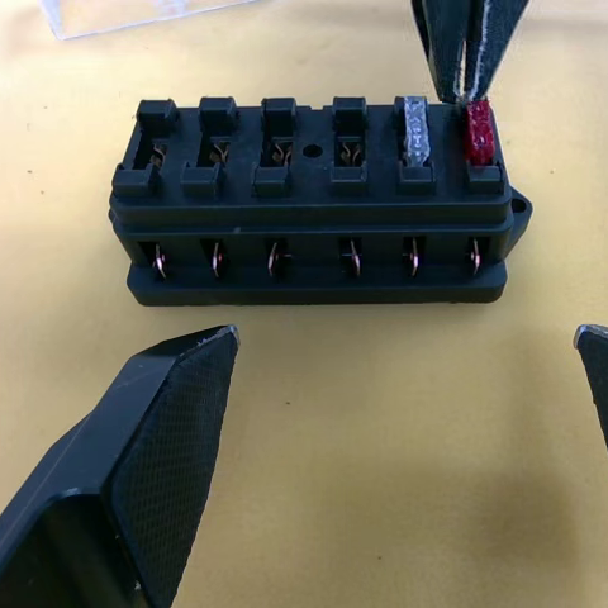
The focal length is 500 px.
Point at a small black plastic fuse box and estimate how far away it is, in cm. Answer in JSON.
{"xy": [317, 203], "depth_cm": 11.4}
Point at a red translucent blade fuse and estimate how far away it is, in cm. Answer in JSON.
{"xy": [478, 131], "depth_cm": 11.7}
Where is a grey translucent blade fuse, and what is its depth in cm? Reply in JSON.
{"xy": [412, 131], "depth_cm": 11.9}
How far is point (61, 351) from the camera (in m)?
0.12
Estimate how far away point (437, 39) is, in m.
0.09
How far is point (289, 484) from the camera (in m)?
0.10
